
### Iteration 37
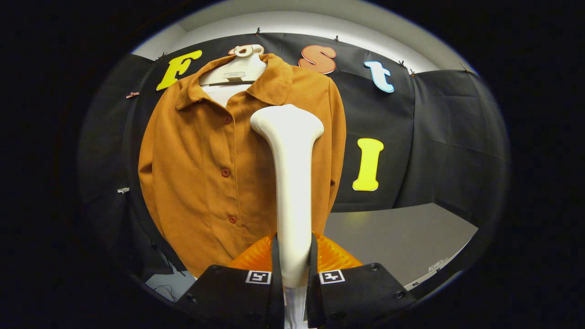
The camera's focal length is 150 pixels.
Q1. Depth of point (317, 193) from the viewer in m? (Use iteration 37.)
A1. 0.24 m.

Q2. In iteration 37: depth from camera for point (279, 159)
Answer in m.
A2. 0.13 m.


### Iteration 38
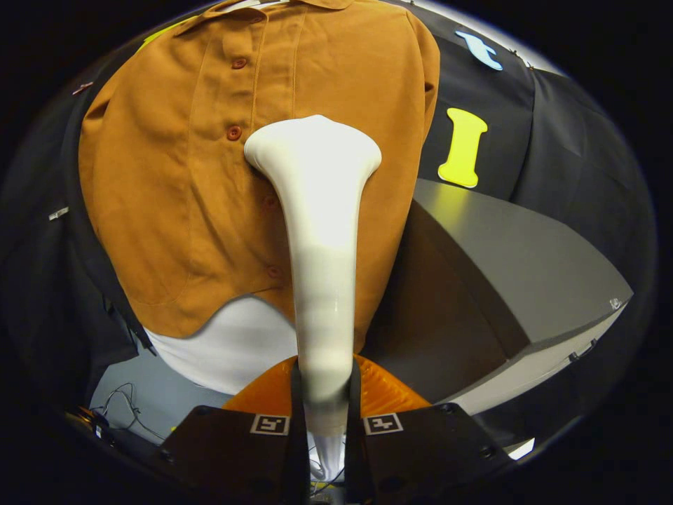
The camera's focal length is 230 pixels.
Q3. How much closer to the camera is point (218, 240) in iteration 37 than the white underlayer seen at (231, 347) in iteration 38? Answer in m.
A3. 0.04 m.


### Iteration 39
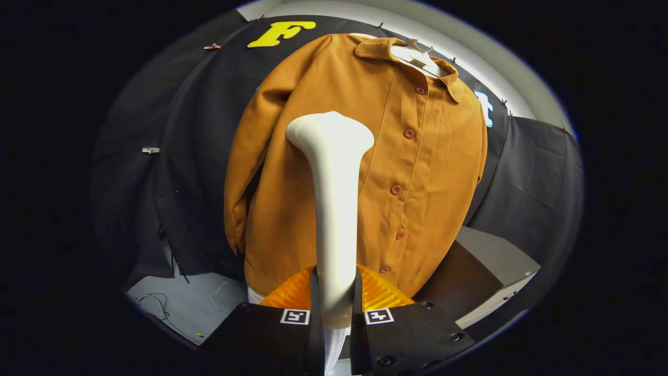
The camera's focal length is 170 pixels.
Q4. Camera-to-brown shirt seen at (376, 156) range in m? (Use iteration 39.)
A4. 0.22 m.

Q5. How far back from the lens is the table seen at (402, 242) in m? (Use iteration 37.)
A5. 0.23 m.

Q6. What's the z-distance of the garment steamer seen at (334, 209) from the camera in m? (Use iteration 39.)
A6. 0.12 m.

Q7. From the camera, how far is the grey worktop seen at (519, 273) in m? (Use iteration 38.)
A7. 0.10 m.

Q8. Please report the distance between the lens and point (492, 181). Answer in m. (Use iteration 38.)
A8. 0.66 m.

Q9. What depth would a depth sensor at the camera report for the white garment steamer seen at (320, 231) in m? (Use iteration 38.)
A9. 0.12 m.

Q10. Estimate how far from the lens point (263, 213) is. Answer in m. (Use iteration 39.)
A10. 0.21 m.

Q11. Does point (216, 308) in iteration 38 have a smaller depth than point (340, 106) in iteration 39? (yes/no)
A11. No.

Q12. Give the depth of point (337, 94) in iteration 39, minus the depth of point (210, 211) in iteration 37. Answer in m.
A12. -0.03 m.

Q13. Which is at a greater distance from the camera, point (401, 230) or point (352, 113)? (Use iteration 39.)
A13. Point (401, 230).

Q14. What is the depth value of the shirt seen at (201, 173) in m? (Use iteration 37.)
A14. 0.22 m.

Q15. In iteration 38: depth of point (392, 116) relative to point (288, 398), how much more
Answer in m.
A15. 0.08 m.

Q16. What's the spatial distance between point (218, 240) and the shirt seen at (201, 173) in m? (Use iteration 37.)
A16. 0.15 m.

